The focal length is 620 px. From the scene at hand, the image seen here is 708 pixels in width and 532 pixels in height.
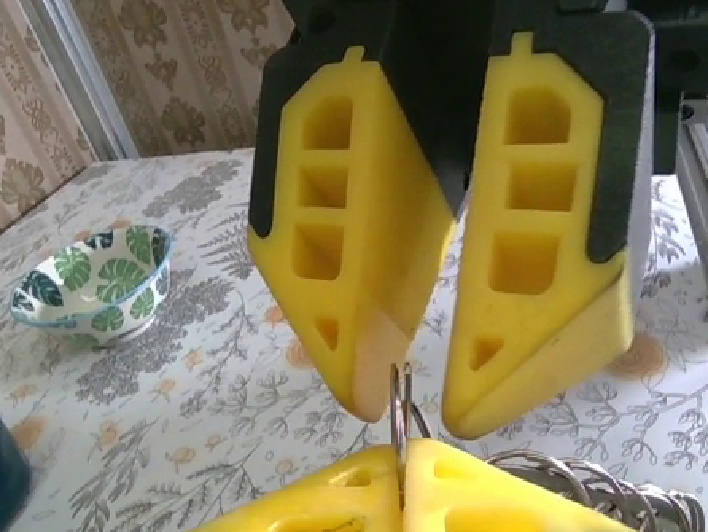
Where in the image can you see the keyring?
(401, 405)

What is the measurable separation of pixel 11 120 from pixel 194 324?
446 millimetres

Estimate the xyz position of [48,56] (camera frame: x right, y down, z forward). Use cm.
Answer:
(-38.6, -26.5, 79.7)

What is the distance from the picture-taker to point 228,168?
726 millimetres

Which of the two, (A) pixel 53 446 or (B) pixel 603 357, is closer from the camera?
(B) pixel 603 357

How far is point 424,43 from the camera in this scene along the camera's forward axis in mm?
131

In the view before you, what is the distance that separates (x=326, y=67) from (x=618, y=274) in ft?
0.217

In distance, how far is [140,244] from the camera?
20.58 inches

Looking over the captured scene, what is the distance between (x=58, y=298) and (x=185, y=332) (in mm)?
112

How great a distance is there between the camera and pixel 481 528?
0.235 ft

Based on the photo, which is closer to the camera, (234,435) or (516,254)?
(516,254)

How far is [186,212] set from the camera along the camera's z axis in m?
0.652

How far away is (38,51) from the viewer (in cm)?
78.4

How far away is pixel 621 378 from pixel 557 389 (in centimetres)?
26.9

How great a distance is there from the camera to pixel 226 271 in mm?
539

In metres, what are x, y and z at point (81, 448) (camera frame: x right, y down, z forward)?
(-0.171, 0.115, 0.403)

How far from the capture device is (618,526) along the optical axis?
0.065 metres

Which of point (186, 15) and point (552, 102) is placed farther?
point (186, 15)
